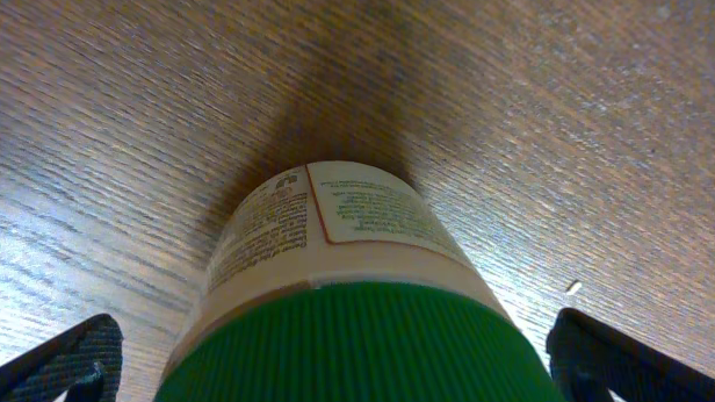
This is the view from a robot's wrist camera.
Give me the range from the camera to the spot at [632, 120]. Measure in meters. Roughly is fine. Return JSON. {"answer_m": 0.11}
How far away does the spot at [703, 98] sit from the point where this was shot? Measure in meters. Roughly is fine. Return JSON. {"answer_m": 0.11}
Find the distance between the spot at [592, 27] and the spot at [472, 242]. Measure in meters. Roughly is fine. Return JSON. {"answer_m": 0.07}
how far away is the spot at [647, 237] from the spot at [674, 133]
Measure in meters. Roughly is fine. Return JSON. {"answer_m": 0.04}
